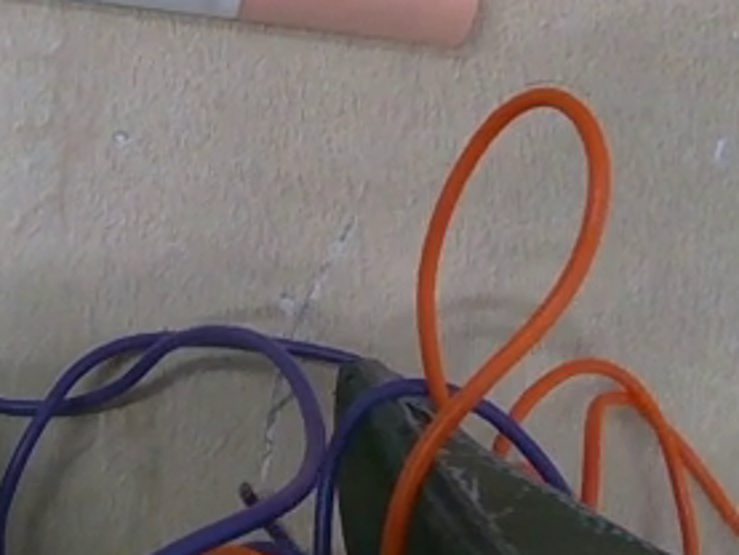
What's the camera depth reading for the spot at pixel 116,481? Answer: 0.153 m
The spot at pixel 345,545 — depth? Answer: 0.154 m
Tell me: the spot at pixel 254,68 or the spot at pixel 465,500, which is nearer the camera? Answer: the spot at pixel 465,500
What depth does the camera see the spot at pixel 420,62 at? Answer: 0.159 m
